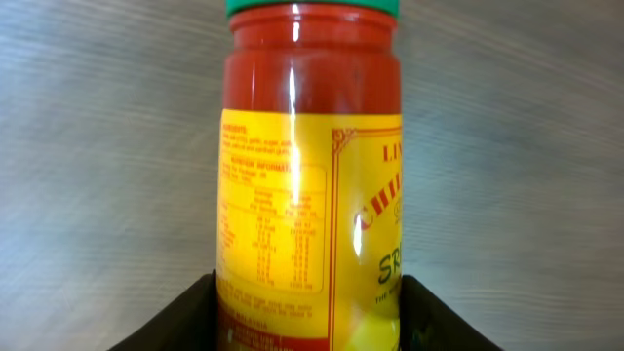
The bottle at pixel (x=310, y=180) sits 4 centimeters from the gripper's fingertips.
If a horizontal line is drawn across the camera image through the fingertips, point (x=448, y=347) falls below it.
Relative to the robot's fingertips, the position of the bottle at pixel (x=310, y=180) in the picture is higher.
